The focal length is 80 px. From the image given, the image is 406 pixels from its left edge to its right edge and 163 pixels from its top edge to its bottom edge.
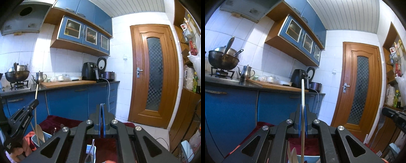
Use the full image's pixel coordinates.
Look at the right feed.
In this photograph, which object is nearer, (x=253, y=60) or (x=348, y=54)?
(x=253, y=60)

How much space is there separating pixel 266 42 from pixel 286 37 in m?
0.30

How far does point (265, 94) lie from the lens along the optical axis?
1.539ft

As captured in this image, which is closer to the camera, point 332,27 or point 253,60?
point 253,60

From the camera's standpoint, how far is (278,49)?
3.334ft

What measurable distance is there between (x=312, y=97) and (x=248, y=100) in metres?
0.85

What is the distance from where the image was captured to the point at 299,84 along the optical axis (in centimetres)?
110.2

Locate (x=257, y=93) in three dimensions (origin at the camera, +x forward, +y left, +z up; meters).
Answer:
(0.421, 0.287, -0.048)

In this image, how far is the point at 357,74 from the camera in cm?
116.4

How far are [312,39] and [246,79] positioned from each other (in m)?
1.20

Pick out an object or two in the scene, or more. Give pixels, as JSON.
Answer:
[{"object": "pale wooden chopstick", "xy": [302, 95]}]

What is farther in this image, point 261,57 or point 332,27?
point 332,27

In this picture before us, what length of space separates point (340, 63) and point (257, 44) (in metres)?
1.44

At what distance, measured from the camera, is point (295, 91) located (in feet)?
2.37

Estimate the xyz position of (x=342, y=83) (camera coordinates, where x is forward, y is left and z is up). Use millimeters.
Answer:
(1288, -714, 46)

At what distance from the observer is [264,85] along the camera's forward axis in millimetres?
439

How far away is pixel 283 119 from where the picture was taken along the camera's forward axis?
64.1cm

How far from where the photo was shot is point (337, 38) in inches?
55.65
